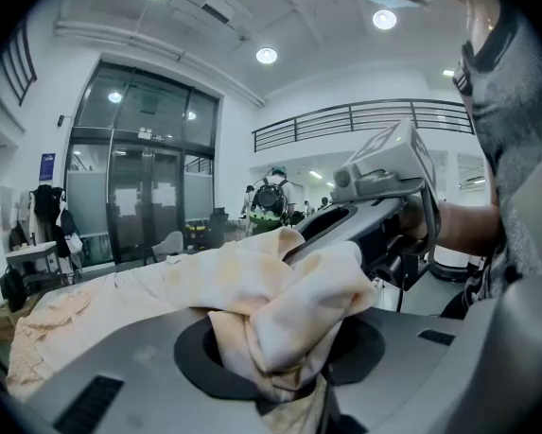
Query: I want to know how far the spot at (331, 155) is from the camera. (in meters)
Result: 3.269 m
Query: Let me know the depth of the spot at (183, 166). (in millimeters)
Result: 3182 mm
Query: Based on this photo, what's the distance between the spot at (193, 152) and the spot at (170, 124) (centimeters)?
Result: 93.1 cm
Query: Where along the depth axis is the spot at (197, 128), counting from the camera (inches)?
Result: 133.3 in
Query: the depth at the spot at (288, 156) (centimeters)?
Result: 382.3 cm
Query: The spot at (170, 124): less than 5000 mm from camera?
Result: yes
